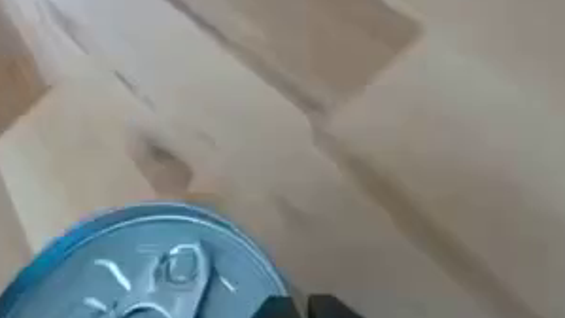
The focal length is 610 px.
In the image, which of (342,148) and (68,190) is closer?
(342,148)

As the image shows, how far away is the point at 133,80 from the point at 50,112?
38 millimetres

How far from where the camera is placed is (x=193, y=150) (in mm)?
187

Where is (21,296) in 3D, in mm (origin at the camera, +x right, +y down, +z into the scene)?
(-63, 33, 142)

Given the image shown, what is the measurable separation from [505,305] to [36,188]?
6.15 inches

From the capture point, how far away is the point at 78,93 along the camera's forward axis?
8.97 inches

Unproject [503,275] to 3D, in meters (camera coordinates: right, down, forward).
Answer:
(0.046, 0.025, 0.130)

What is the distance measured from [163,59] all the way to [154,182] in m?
0.05

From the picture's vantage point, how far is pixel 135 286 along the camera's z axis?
13.5 cm

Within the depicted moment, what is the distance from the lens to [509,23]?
0.17 meters

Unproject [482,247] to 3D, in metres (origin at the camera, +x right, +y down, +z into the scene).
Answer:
(0.044, 0.019, 0.135)

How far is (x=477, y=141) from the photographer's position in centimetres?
15.0

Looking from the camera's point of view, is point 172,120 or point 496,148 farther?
point 172,120

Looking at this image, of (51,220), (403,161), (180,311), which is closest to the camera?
(180,311)

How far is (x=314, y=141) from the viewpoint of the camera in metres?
0.17

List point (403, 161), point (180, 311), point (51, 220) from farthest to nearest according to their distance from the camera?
point (51, 220) → point (403, 161) → point (180, 311)

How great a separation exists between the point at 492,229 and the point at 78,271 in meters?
0.10

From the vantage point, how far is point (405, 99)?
16.6 cm

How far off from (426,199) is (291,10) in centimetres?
8.6

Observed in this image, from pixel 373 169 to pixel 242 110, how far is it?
0.05 metres

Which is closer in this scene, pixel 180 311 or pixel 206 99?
pixel 180 311

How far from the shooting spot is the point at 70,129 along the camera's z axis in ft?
0.71

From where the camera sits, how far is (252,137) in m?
0.18
